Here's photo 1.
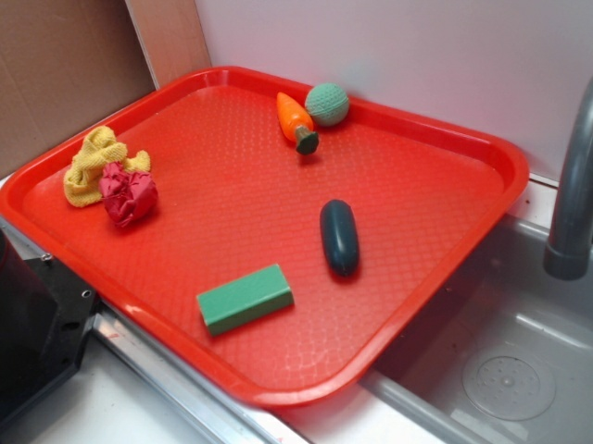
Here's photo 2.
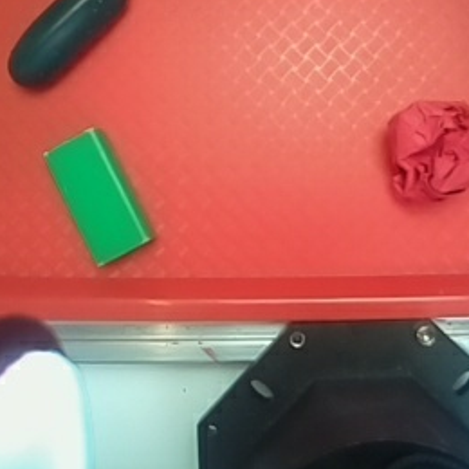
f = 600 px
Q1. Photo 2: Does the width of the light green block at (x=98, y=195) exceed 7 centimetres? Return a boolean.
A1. False

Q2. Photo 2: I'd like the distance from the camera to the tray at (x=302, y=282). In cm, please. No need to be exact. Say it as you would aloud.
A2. Twenty-nine centimetres.

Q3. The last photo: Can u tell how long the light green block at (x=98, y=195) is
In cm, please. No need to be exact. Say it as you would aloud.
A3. Six centimetres.

